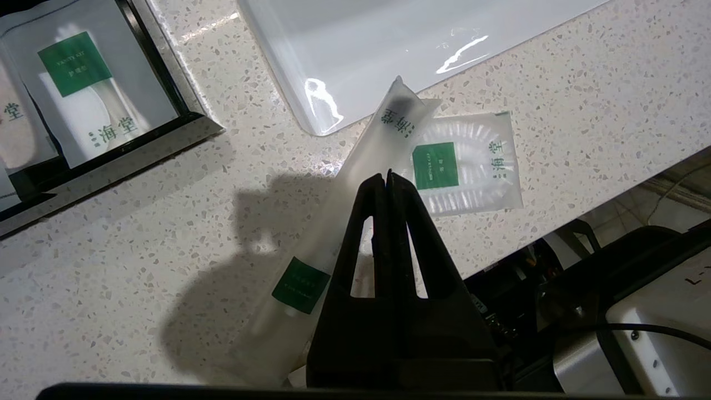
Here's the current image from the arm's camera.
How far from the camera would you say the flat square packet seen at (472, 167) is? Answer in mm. 246 mm
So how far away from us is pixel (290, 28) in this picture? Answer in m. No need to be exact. 0.24 m
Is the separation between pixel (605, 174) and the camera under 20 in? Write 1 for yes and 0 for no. 1
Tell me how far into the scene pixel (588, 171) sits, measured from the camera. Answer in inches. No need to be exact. 10 in
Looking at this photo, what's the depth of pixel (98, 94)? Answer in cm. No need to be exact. 21 cm
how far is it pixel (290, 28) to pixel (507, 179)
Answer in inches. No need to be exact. 7 in
